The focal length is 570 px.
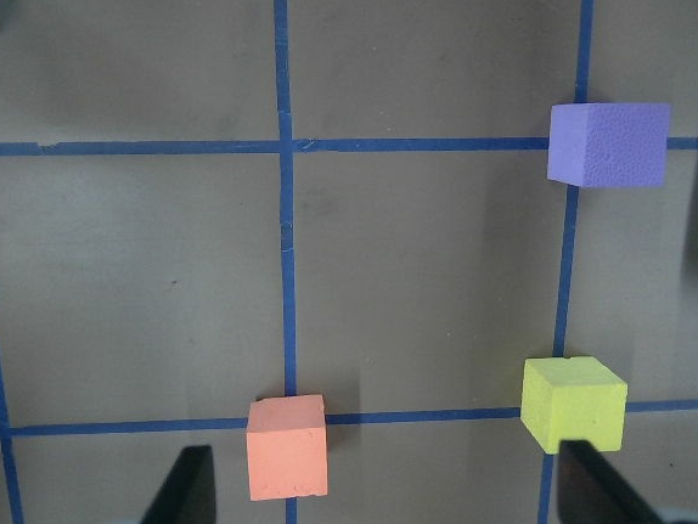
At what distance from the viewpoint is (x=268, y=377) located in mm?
488

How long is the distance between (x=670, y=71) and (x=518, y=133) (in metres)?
0.13

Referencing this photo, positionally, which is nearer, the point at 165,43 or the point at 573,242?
the point at 165,43

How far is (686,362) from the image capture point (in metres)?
0.52

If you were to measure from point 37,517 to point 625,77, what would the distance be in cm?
62.7

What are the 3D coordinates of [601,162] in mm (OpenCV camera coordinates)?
(179, -71, 403)

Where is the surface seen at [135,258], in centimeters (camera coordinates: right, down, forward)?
(-17.2, -0.3, 45.5)

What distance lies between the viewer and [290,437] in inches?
17.19

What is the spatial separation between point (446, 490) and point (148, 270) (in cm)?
33.3

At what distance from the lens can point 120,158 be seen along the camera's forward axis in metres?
0.44

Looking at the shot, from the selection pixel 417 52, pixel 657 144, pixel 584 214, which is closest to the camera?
pixel 657 144

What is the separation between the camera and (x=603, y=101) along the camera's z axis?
456 mm

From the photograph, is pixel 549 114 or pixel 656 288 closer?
pixel 549 114

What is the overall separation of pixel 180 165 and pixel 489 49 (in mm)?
258

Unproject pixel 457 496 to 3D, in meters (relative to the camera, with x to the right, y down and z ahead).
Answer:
(0.101, 0.218, 0.530)

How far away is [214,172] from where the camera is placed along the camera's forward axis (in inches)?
17.49

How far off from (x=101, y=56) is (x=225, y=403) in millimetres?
296

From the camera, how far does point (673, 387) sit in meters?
0.52

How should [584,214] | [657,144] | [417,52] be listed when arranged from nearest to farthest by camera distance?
[657,144] → [417,52] → [584,214]

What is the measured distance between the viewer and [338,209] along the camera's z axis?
459 mm

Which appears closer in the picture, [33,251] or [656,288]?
[33,251]

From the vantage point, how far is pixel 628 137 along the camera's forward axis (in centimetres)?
40.0

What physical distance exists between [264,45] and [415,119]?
129 millimetres
